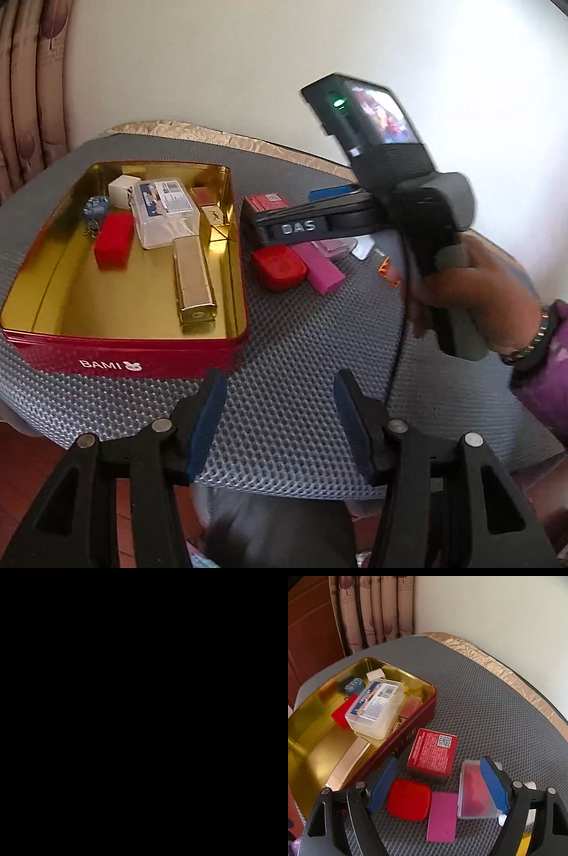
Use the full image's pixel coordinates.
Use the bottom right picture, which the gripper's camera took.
- the QR code seen at column 444, row 741 depth (from camera): 142 mm
- true distance the QR code seen at column 444, row 741 to the flat magenta rectangular block seen at column 442, row 816: 88 mm
- 3D distance between the grey honeycomb-textured mat seen at column 493, row 696 and the red rounded-square plastic case seen at column 408, row 800: 248 mm
- proximity winner the grey honeycomb-textured mat seen at column 493, row 696 vs the red rounded-square plastic case seen at column 408, row 800: the red rounded-square plastic case
- farther from lens, the point at column 550, row 730 or the flat magenta rectangular block seen at column 442, row 816: the point at column 550, row 730
